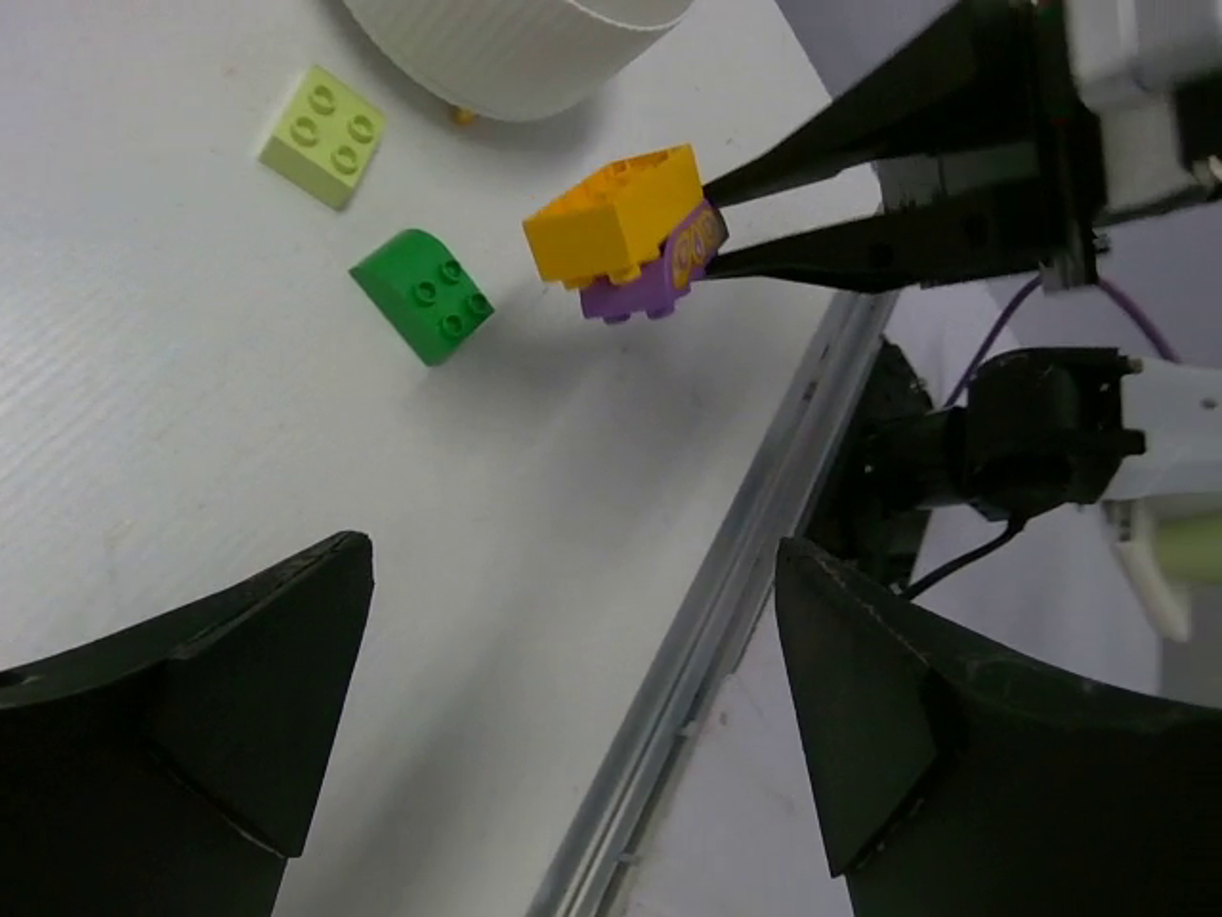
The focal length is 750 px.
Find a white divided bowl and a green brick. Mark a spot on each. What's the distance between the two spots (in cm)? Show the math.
White divided bowl: pixel (503, 58), depth ≈ 28.4 cm
Green brick: pixel (413, 277), depth ≈ 28.8 cm
Gap across the image ≈ 9.0 cm
Depth gap = 28.8 − 28.4 = 0.4 cm
Total distance = √(gap across the image² + depth gap²) = √(9.0² + 0.4²) = 9.0 cm
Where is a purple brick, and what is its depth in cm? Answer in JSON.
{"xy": [669, 277], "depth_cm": 23.1}
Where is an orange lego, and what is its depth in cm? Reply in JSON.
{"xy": [604, 228], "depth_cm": 21.1}
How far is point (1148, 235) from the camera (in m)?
0.588
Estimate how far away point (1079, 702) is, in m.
0.068
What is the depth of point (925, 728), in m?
0.080
